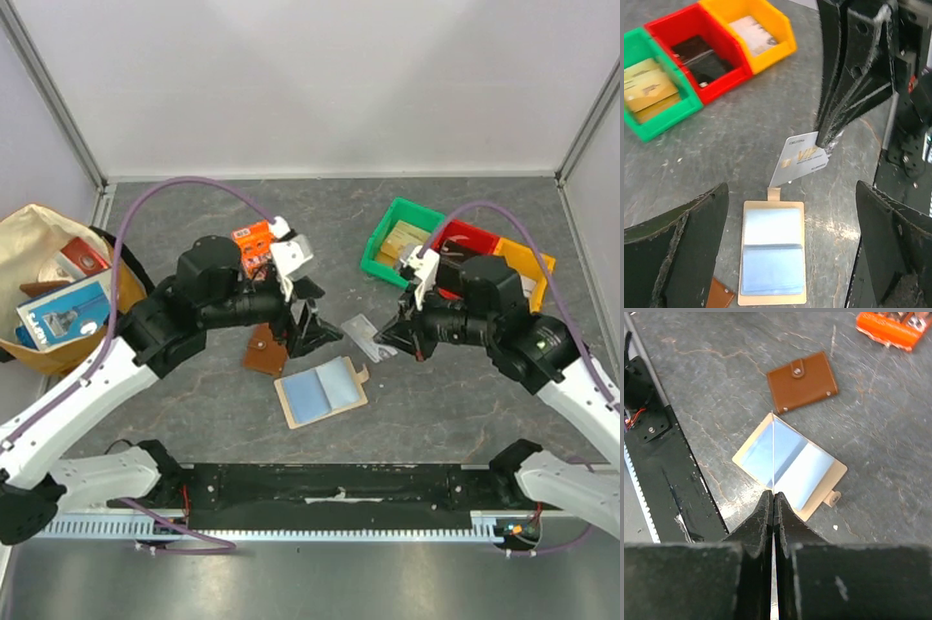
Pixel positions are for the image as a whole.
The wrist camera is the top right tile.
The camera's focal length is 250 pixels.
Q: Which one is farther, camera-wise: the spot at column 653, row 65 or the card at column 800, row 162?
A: the spot at column 653, row 65
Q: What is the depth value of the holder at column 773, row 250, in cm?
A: 40 cm
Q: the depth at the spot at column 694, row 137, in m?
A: 0.49 m
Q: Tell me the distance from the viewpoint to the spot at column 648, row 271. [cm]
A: 7 cm
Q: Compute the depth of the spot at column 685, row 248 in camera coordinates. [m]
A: 0.09 m
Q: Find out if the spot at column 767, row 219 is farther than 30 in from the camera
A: no
